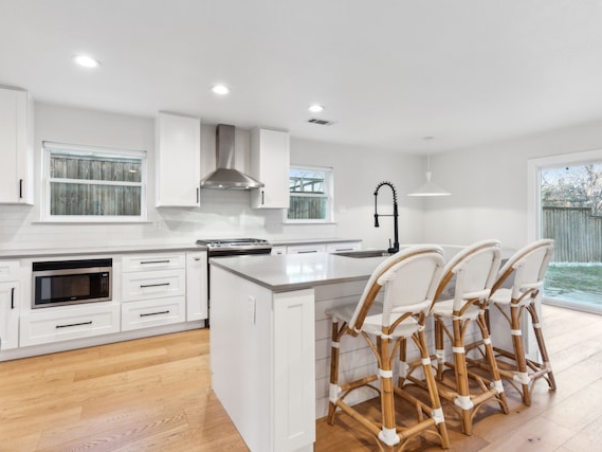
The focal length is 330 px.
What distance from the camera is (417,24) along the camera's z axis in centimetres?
212

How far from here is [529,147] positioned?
4.86 meters

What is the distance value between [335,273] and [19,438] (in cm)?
197

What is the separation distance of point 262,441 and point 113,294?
2330 mm

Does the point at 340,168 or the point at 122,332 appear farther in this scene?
the point at 340,168

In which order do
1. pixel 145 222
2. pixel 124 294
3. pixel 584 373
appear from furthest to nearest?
pixel 145 222
pixel 124 294
pixel 584 373

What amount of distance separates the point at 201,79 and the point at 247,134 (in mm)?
1626

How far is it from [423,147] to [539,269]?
386cm

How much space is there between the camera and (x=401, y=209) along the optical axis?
623 cm

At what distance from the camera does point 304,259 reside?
234 centimetres

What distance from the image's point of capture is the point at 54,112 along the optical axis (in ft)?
11.2

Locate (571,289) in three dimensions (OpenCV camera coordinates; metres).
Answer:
(3.69, 0.87, 4.62)

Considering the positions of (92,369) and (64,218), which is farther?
(64,218)

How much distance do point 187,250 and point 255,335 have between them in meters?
2.16

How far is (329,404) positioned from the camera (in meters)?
1.92

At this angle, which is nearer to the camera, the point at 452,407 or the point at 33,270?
the point at 452,407

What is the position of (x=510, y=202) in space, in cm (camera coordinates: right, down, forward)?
(315, -35, 507)

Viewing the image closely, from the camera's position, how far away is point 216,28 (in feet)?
6.94

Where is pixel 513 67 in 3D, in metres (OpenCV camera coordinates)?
(1.71, -1.28, 2.71)

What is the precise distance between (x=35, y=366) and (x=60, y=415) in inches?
38.8

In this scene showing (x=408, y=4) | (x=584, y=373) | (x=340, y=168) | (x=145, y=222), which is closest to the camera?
(x=408, y=4)

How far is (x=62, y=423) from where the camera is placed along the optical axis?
191 centimetres

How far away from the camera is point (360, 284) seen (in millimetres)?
2115
